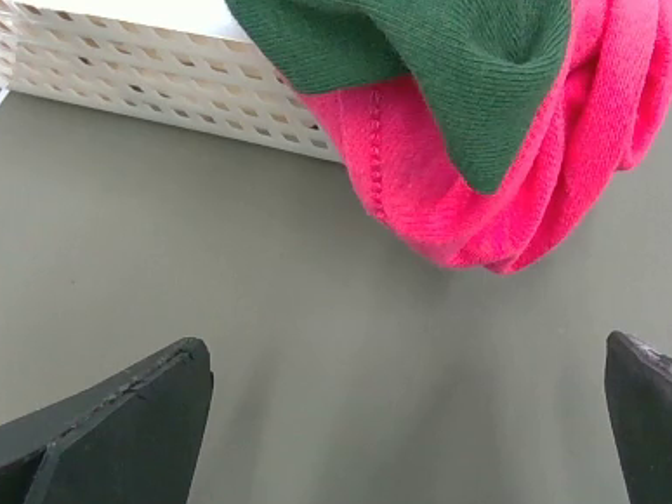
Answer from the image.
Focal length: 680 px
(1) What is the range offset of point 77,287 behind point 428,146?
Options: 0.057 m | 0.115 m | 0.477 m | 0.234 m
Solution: 0.115 m
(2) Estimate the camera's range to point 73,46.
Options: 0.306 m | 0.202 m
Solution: 0.202 m
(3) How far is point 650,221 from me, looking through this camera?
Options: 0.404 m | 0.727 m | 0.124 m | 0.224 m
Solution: 0.224 m
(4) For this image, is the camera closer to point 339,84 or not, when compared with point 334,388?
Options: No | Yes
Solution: Yes
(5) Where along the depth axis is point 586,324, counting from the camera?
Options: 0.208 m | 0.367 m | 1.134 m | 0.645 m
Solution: 0.208 m
